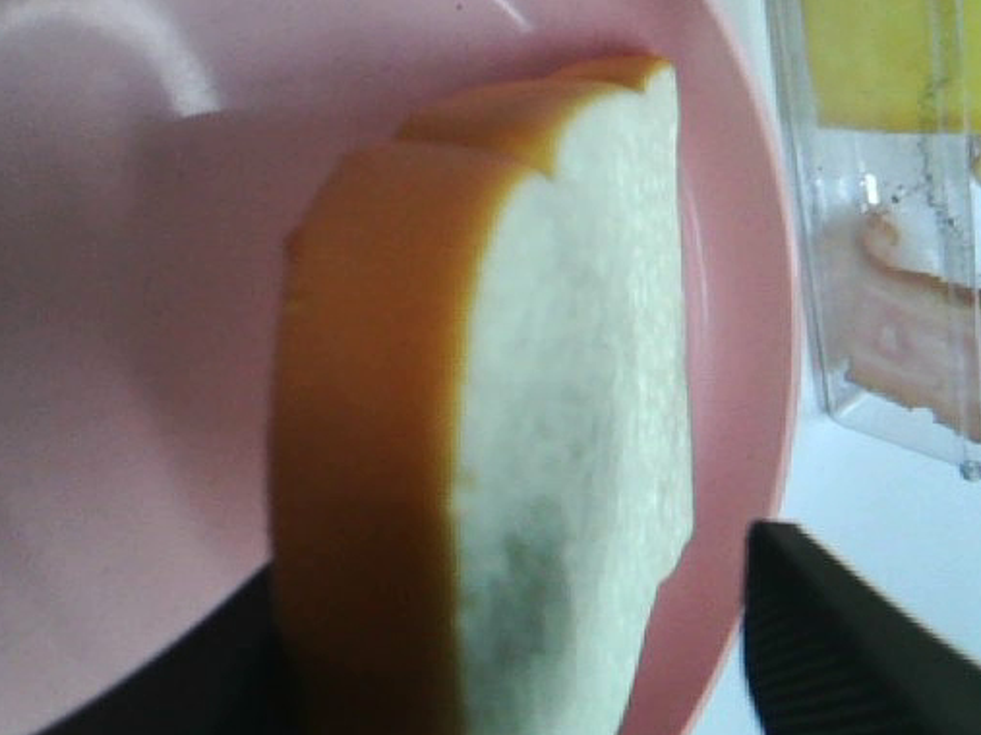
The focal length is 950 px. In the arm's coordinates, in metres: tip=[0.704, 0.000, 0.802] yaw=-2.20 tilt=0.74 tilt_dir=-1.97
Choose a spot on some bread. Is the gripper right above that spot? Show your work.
Bread: at (482, 447)
Spot straight below the gripper: (285, 460)
Gap right in the picture: about -0.027 m (as if seen from straight overhead; perspective puts the point's pixel right of the landing spot)
Gap up in the picture: about 0.030 m
Picture right, in the arm's axes = (cos(yaw), sin(yaw)) = (cos(-2.20), sin(-2.20)) = (-0.589, -0.808)
Picture up, in the arm's axes = (-sin(yaw), cos(yaw)) = (0.808, -0.589)
Move = gap right * picture right + gap up * picture up = -0.027 * (-0.589, -0.808) + 0.030 * (0.808, -0.589) = (0.040, 0.004) m
New position = tip + move = (0.704, 0.000) + (0.040, 0.004) = (0.744, 0.004) m
Distance to move = sqrt(0.040^2 + 0.004^2) = 0.040 m
Lined up (within 0.02 m)? 0.040 >= 0.02, so no
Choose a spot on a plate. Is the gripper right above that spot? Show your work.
Plate: at (148, 89)
Spot straight below the gripper: (285, 460)
Gap right in the picture: about -0.020 m
Gap up in the picture: about 0.062 m
Picture right, in the arm's axes = (cos(yaw), sin(yaw)) = (cos(-2.20), sin(-2.20)) = (-0.589, -0.808)
Picture up, in the arm's axes = (-sin(yaw), cos(yaw)) = (0.808, -0.589)
Move = gap right * picture right + gap up * picture up = -0.020 * (-0.589, -0.808) + 0.062 * (0.808, -0.589) = (0.062, -0.020) m
New position = tip + move = (0.704, 0.000) + (0.062, -0.020) = (0.766, -0.020) m
Distance to move = sqrt(0.062^2 + (-0.020)^2) = 0.065 m
Lined up (within 0.02 m)? 0.065 >= 0.02, so no
